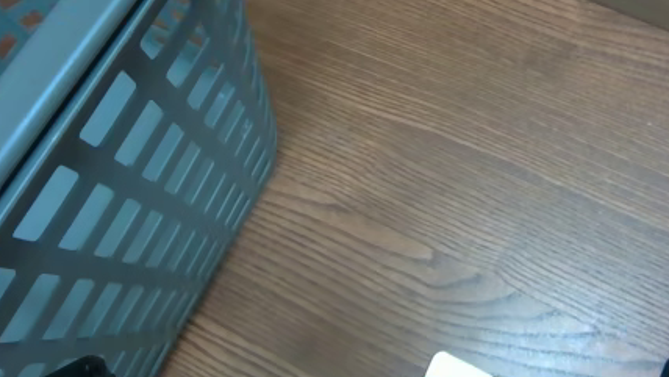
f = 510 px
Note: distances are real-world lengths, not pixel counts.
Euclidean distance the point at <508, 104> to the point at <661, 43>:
143 mm.
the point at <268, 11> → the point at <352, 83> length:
104 mm.
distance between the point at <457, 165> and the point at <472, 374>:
159 mm.
